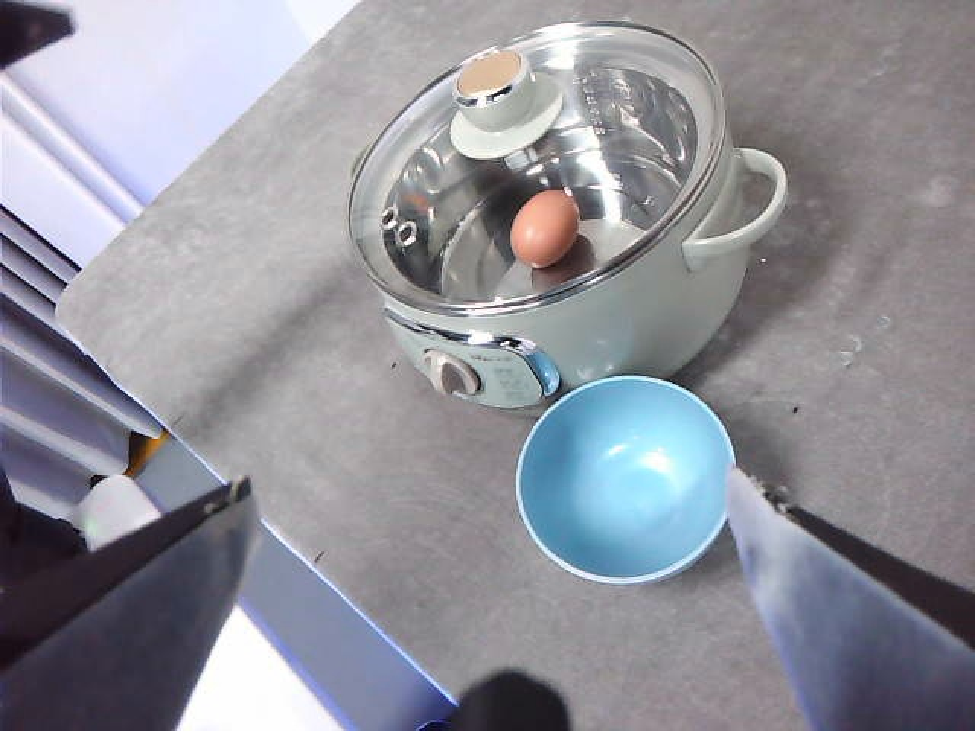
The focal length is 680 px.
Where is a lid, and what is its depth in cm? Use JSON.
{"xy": [604, 113], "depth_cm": 45.0}
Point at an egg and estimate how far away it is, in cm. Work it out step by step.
Location: (546, 221)
Endpoints: (544, 192), (544, 267)
Size in the image = 267 - 192 = 75 px
Actual size ~ 4.9 cm
Distance from the camera = focal length * actual size / size in the image = 680 * 4.9 / 75 = 44.4 cm
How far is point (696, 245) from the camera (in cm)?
35.5
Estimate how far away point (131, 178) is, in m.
1.37
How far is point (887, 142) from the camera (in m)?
0.50
